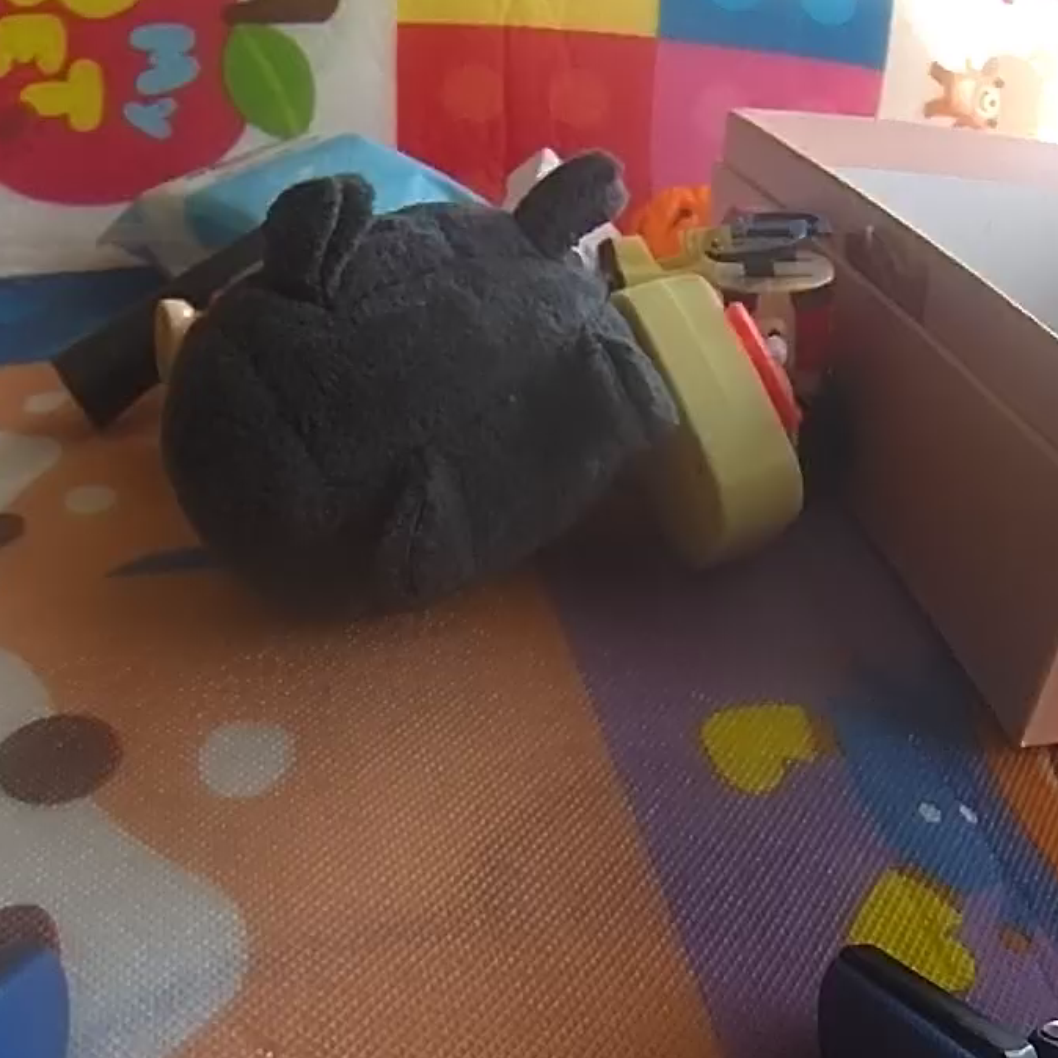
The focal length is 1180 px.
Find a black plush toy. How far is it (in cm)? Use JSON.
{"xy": [388, 413], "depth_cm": 18.2}
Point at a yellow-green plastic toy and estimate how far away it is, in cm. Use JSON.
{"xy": [727, 426], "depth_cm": 20.7}
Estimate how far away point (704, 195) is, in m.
0.35
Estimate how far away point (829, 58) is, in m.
0.40
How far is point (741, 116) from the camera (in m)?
0.29
